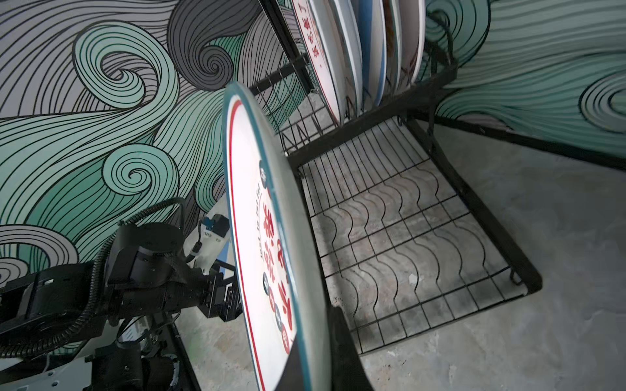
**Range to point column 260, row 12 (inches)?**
23.7 inches

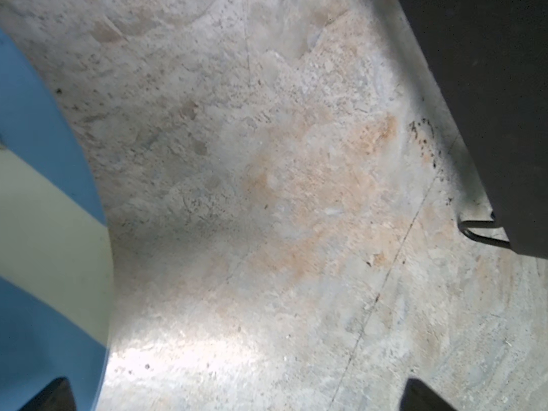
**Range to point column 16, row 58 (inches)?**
3.2 inches

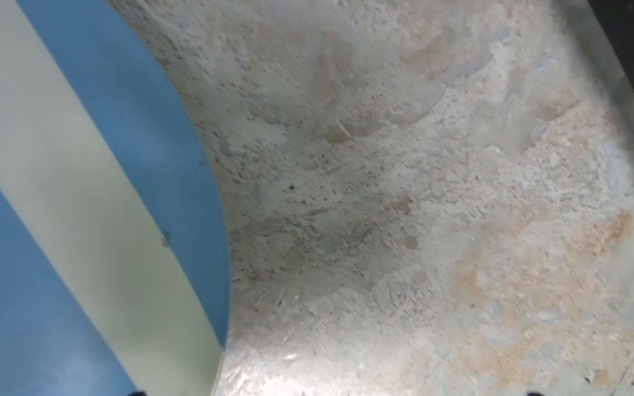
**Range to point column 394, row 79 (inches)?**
5.3 inches

